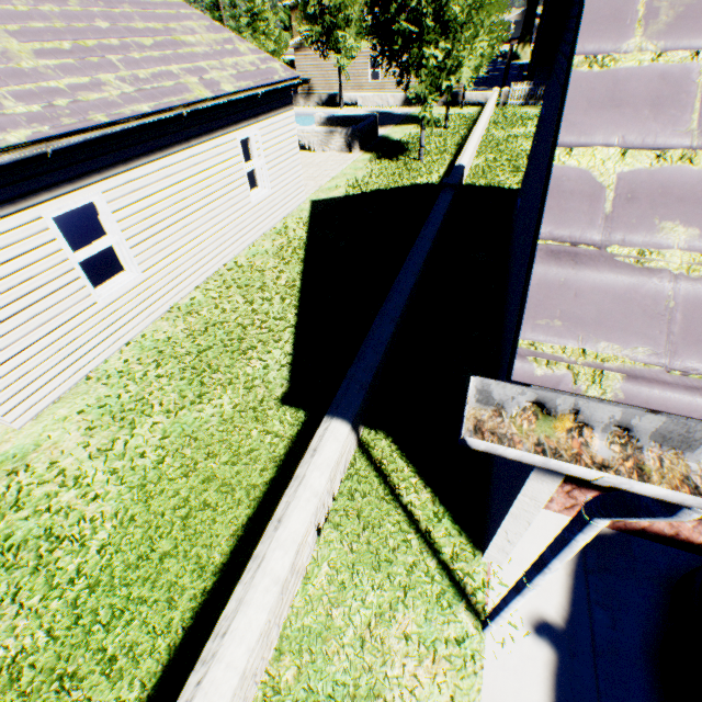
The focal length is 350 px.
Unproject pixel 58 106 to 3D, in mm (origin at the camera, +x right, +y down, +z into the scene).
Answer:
(-4265, -3561, 5121)

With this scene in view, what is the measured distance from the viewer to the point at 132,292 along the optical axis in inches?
267

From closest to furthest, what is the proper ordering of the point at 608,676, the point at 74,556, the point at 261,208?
the point at 608,676 → the point at 74,556 → the point at 261,208

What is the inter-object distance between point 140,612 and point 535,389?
14.5 ft

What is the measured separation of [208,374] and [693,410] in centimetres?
611

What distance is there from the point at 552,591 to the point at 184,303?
8.02 metres

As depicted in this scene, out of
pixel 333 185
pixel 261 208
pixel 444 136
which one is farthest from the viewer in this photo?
pixel 444 136

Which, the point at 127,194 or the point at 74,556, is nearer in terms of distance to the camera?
the point at 74,556

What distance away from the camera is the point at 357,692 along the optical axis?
310 cm

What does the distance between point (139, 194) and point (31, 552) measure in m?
5.79

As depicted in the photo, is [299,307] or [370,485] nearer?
[370,485]

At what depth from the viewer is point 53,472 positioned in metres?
4.87

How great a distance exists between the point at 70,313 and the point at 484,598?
712 centimetres

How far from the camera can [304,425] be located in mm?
5203

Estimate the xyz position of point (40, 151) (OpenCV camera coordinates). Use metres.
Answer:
(-4.09, -2.62, 4.62)

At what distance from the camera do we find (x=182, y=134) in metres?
7.13

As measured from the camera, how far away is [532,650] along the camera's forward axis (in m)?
3.23

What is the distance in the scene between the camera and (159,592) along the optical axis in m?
3.67

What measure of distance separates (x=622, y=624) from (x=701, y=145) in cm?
422

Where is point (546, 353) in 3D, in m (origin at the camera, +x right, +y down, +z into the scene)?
(0.62, 0.01, 1.10)

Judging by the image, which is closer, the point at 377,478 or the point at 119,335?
the point at 377,478

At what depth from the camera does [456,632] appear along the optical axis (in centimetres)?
337

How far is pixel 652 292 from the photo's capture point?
41.6 inches
